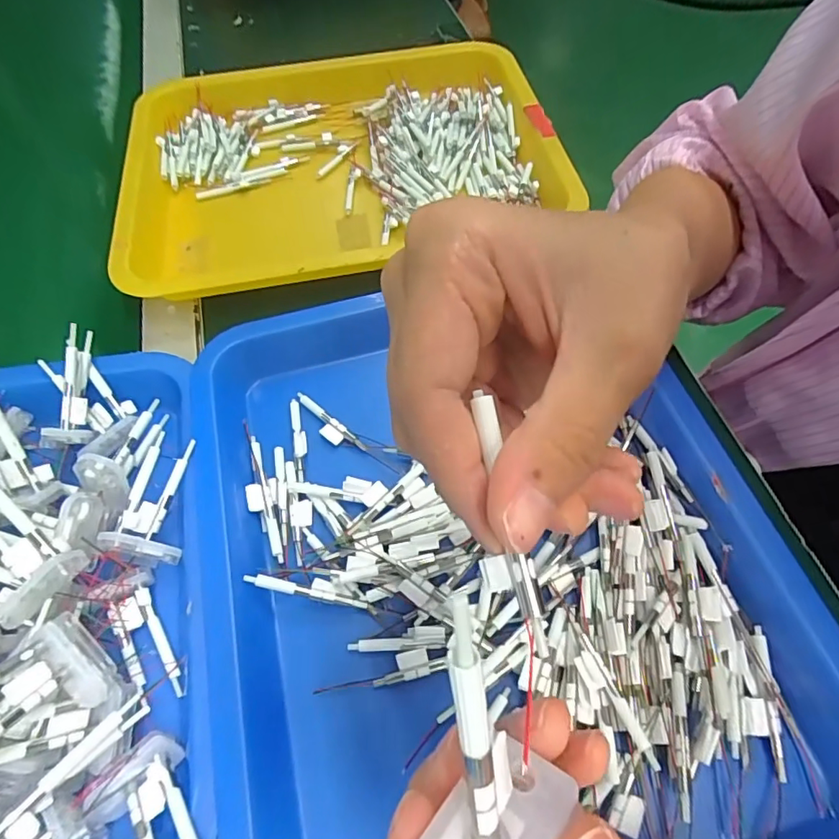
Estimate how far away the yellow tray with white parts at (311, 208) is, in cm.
43.0
